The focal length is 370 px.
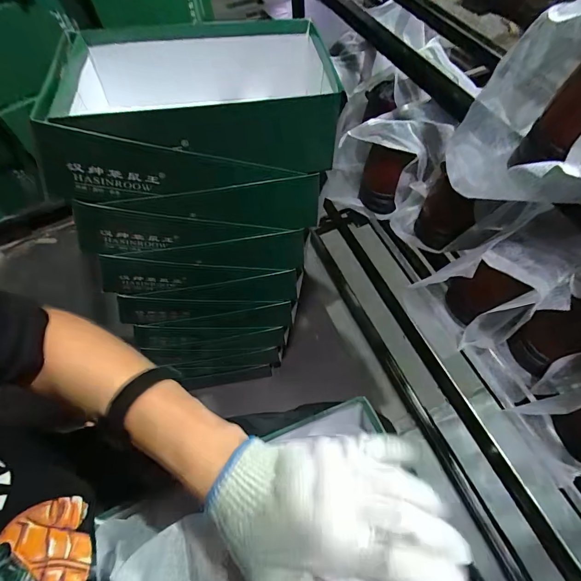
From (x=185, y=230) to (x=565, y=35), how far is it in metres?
0.456

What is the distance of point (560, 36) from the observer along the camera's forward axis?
28.8 centimetres

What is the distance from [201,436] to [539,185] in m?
0.358

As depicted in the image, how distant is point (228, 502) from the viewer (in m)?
0.279

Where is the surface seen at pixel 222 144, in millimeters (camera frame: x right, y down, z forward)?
(-89, -192, 479)

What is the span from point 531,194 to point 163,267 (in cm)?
50.2

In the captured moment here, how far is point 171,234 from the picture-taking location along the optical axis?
1.753 ft

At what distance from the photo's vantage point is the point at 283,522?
26.1 centimetres

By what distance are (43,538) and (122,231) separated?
36.0 cm

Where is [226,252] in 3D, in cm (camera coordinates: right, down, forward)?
(-10.3, -6.0, 58.7)

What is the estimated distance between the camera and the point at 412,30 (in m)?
0.748

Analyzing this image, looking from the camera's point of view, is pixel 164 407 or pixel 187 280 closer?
pixel 164 407

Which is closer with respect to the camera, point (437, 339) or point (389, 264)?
point (437, 339)

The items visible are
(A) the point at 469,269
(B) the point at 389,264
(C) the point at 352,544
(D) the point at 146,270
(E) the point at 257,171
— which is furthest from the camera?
(B) the point at 389,264

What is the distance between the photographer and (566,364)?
1.395 ft

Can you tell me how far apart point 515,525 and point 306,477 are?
931 millimetres

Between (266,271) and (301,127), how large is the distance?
0.873 feet

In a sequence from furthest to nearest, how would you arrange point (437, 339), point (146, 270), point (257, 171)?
point (437, 339)
point (146, 270)
point (257, 171)

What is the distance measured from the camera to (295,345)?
3.610 feet

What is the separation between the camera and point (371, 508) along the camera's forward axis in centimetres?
26.0

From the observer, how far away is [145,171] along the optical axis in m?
0.443

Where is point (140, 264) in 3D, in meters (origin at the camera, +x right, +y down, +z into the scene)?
(-0.238, -0.040, 0.578)

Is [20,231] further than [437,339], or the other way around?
[20,231]
